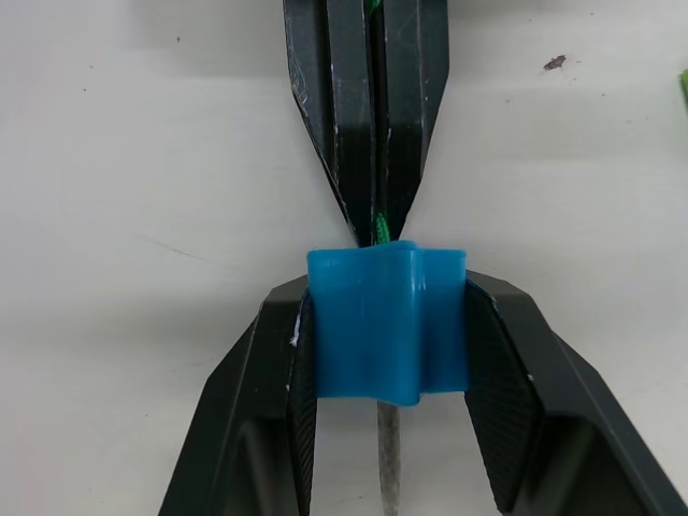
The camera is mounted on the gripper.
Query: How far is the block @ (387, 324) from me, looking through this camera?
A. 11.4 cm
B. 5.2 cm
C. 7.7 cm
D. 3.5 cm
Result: C
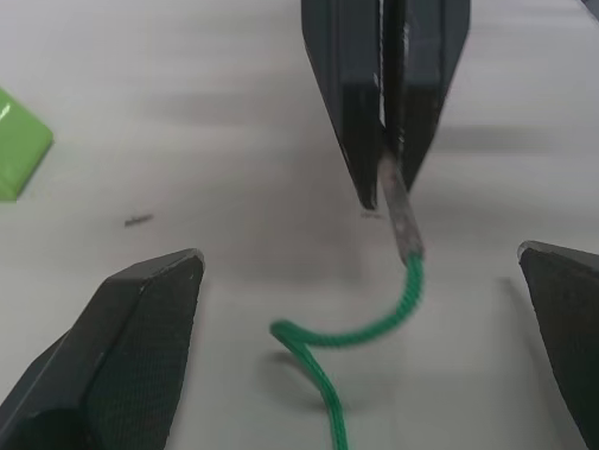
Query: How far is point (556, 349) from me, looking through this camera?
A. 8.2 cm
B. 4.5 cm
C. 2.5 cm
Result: A
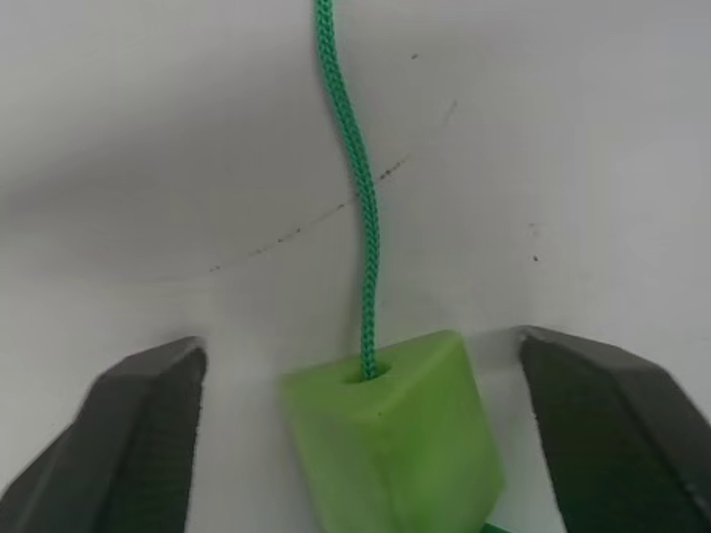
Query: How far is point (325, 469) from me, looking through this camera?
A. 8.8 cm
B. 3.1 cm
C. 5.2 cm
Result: A
